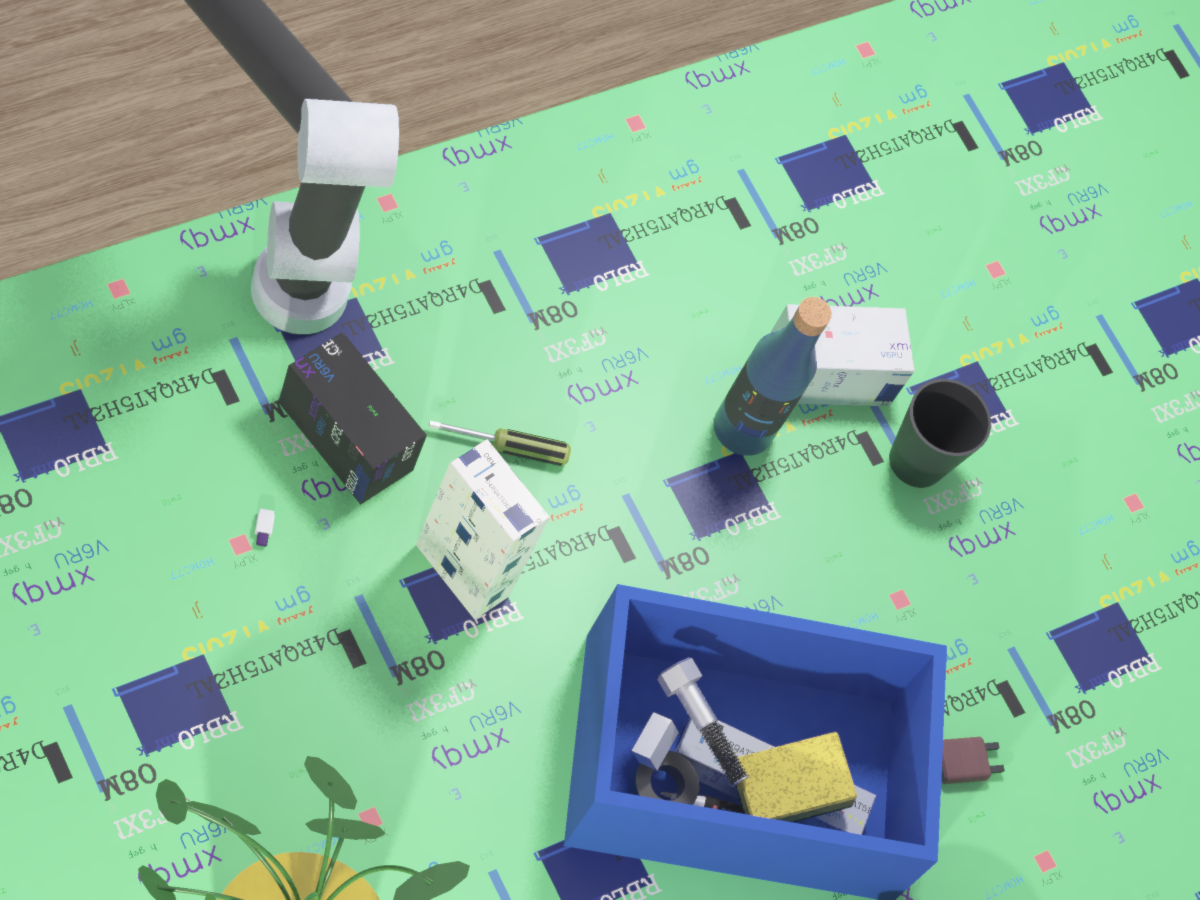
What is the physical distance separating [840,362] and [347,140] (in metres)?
0.568

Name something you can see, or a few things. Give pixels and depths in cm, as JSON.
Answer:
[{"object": "plug", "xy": [967, 760], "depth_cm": 250.6}, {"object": "box", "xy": [351, 418], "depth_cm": 244.6}]

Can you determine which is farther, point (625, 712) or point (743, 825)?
point (625, 712)

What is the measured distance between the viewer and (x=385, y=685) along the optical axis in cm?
242.6

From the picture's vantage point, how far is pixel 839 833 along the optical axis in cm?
233.2

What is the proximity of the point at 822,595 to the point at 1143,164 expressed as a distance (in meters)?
0.638

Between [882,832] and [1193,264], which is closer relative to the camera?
[882,832]

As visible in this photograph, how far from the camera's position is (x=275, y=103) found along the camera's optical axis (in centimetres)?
234.4

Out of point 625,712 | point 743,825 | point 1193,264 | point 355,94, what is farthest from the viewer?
point 355,94

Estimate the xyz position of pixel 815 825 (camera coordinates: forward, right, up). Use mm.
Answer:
(2433, 190, -331)

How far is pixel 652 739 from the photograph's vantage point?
2380 mm

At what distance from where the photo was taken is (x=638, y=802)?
2.302 m

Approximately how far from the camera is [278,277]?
2481mm

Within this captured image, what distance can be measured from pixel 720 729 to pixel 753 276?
1.707 feet

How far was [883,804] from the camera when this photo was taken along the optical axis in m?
2.482

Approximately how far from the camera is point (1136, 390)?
2743 mm

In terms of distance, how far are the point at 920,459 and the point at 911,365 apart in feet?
0.304

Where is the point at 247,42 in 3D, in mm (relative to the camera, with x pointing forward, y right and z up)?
(2378, -303, 351)
